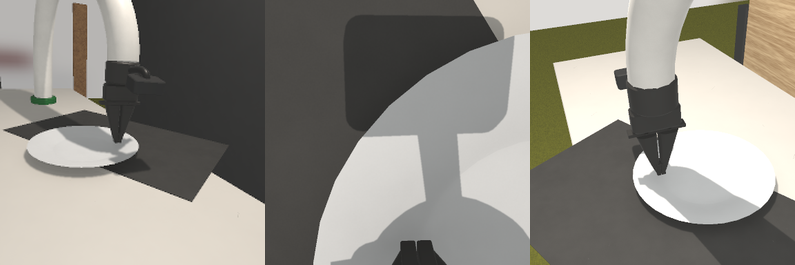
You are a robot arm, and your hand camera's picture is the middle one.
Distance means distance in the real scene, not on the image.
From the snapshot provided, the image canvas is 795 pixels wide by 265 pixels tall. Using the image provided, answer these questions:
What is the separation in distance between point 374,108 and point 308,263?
0.085 metres

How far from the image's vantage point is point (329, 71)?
133 mm

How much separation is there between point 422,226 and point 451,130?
50 mm

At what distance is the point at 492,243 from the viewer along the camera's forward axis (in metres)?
0.147

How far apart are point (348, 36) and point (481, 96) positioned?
6.4 cm

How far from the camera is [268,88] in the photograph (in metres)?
0.133

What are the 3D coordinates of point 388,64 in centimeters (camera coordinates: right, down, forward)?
(-0.4, -3.1, 13.4)

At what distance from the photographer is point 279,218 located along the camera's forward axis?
14.3cm

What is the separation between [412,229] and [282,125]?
7.9cm

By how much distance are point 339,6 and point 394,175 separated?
0.255 ft

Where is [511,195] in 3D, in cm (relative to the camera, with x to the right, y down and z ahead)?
(5.6, 3.1, 14.3)

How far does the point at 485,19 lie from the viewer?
0.134 m

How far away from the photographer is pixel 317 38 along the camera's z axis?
0.131m

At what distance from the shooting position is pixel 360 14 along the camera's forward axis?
13.0 cm

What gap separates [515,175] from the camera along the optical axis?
141 millimetres

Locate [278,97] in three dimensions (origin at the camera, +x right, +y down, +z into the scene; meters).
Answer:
(-0.054, -0.016, 0.134)

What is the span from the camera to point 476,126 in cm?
13.0
